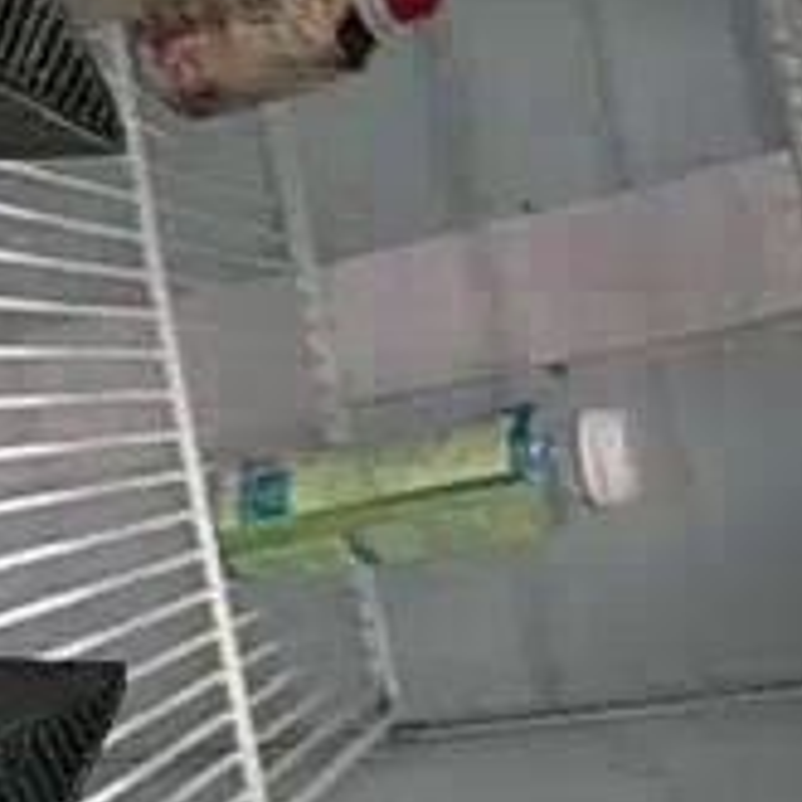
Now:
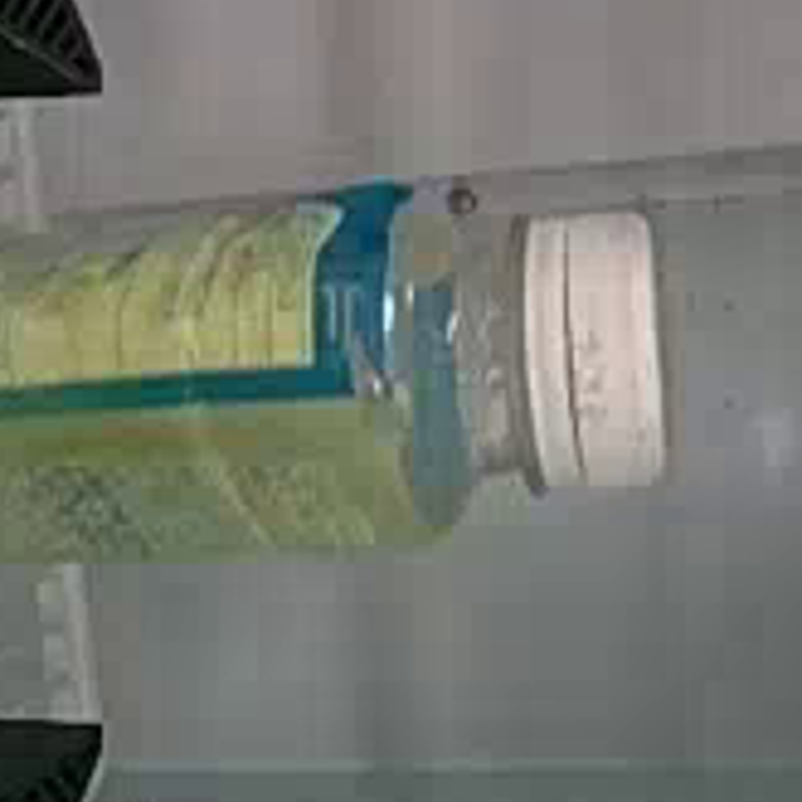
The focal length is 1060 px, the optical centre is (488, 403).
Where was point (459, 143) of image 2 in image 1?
[554, 344]
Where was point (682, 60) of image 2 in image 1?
[665, 288]
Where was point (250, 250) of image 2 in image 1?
[481, 435]
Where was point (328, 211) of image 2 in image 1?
[508, 419]
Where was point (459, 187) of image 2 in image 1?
[555, 364]
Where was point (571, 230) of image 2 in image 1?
[594, 419]
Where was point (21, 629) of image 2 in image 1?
[347, 627]
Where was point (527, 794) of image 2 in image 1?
[630, 691]
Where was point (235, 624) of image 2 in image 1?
[460, 615]
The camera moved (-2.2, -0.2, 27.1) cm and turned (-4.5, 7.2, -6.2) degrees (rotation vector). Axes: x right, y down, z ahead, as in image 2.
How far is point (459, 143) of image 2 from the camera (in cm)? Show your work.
Same point in image 1: (554, 344)
Lens distortion: small
Without the rotation = (554, 344) rotated by (4.5, -7.2, 6.2) degrees = (431, 260)
Disparity in y = 260 - 143 = 117 px
Pixels from centre = 260 - 403 = -143 px
Depth = (focal length · move down - pixels from centre · move ahead) / disparity = (1060 · (-0.2) - (-143) · 27.1) / 117 = (-212 - (-3875.3)) / 117 = 3663.3 / 117 = 31.3 cm
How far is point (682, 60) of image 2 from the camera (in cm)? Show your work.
Same point in image 1: (665, 288)
Lens distortion: small
Without the rotation = (665, 288) rotated by (4.5, -7.2, 6.2) degrees = (547, 218)
Disparity in y = 218 - 60 = 158 px
Pixels from centre = 218 - 403 = -185 px
Depth = (focal length · move down - pixels from centre · move ahead) / disparity = (1060 · (-0.2) - (-185) · 27.1) / 158 = (-212 - (-5013.5)) / 158 = 4801.5 / 158 = 30.4 cm
